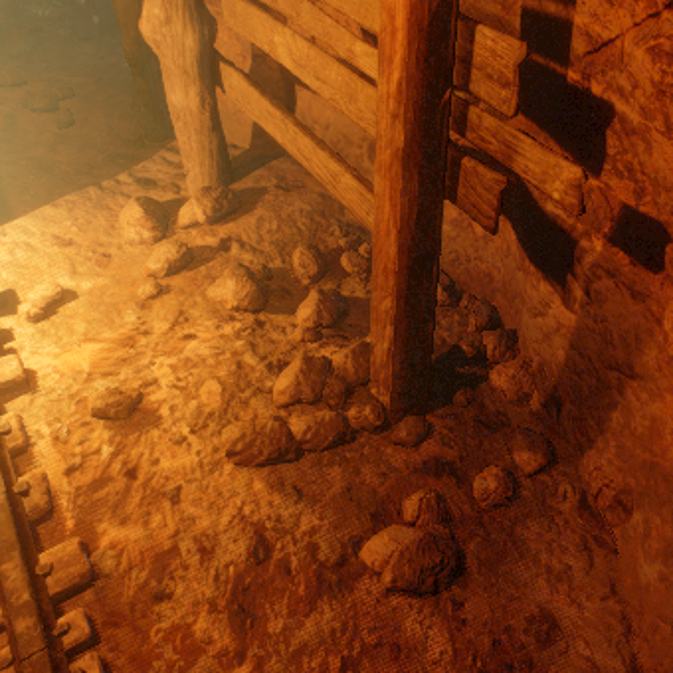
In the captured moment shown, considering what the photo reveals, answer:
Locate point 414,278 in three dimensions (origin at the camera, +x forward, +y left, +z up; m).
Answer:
(2.70, -0.35, 0.26)

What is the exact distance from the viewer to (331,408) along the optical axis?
10.6 ft

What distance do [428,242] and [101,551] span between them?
6.35 ft

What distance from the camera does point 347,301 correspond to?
421 cm

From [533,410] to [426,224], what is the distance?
1.43 metres

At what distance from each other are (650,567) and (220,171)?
387 centimetres

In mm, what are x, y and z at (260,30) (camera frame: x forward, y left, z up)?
(3595, 423, 1766)

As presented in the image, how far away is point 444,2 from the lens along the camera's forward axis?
1895 mm

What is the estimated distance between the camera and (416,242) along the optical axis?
8.41 feet

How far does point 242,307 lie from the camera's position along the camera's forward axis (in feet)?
13.3

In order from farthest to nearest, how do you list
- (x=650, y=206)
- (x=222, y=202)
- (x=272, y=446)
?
(x=222, y=202)
(x=272, y=446)
(x=650, y=206)

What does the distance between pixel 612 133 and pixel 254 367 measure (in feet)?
7.30

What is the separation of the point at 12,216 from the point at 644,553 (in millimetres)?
4525

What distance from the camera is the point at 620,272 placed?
254 centimetres

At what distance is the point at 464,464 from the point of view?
3.20m

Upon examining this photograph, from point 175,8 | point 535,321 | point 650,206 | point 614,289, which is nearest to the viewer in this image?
point 650,206

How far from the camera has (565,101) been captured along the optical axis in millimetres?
2535

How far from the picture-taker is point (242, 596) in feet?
9.27

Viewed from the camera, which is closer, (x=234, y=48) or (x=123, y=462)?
(x=123, y=462)

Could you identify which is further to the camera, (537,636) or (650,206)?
(537,636)

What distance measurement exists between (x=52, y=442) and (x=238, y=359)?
951 mm

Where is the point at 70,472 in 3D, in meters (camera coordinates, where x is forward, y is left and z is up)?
(3.26, 1.20, -0.61)

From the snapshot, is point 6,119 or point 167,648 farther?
point 6,119
